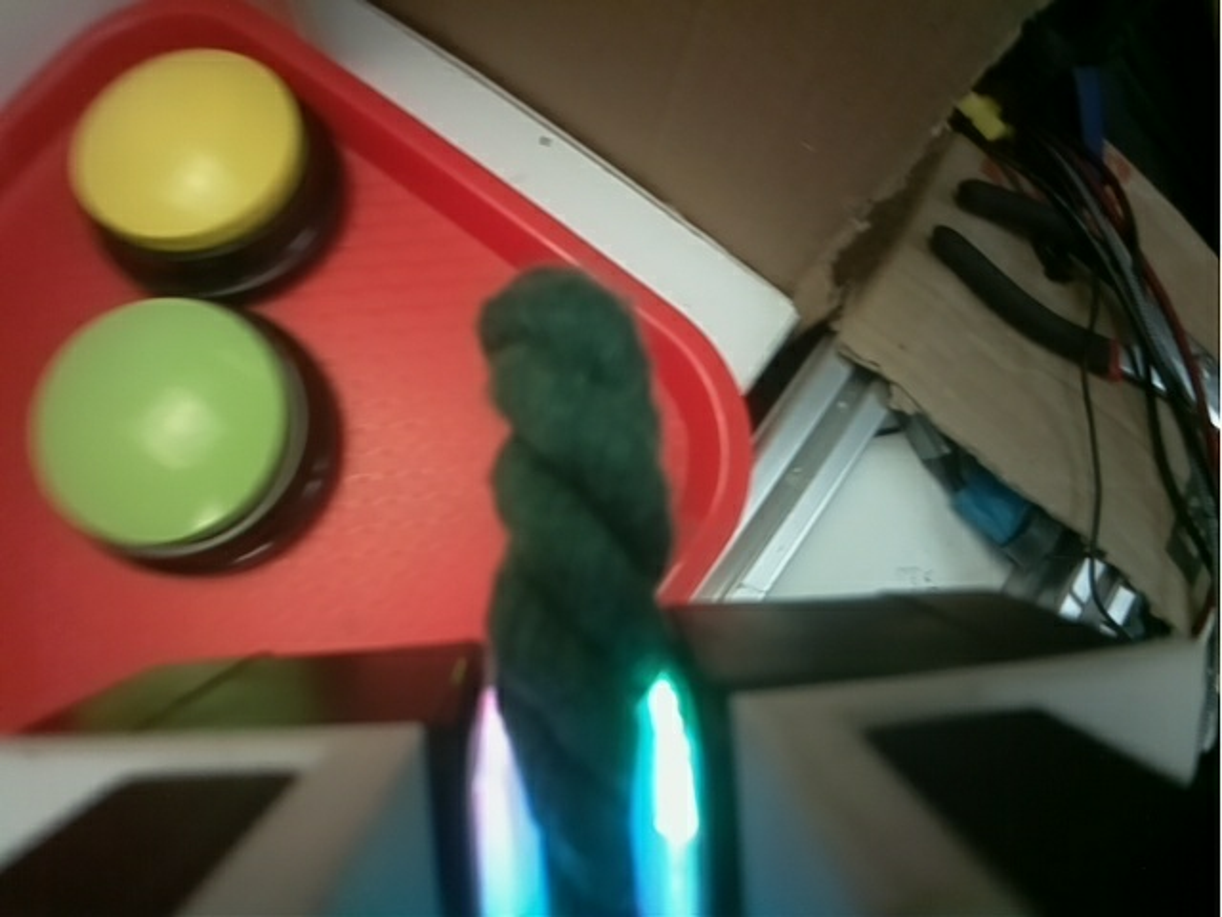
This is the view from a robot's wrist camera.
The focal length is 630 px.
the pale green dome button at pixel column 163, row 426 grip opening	7 centimetres.
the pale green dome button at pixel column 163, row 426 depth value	17 centimetres.
